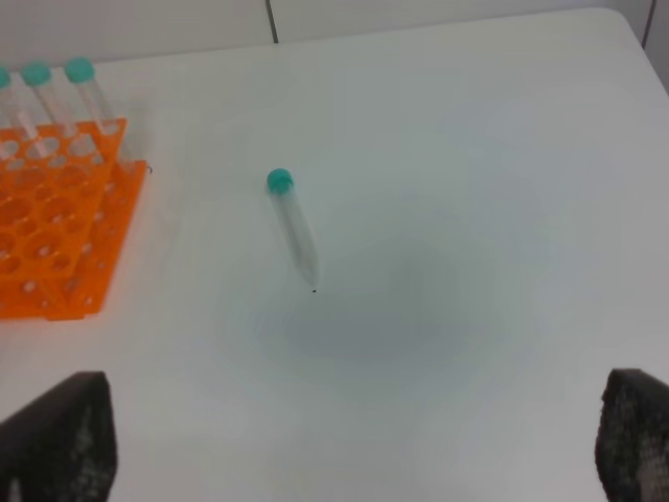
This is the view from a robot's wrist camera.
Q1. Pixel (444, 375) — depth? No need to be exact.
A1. 41 cm.

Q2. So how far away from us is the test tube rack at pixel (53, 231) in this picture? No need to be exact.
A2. 47 cm.

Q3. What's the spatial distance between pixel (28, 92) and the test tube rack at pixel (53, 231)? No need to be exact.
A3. 24 cm.

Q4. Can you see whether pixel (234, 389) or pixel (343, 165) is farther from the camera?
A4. Pixel (343, 165).

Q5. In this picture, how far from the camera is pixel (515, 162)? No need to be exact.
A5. 54 cm.

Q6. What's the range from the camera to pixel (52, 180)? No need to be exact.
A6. 51 cm.

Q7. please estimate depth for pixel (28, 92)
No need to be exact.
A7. 64 cm.

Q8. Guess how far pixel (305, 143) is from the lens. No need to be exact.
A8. 58 cm.

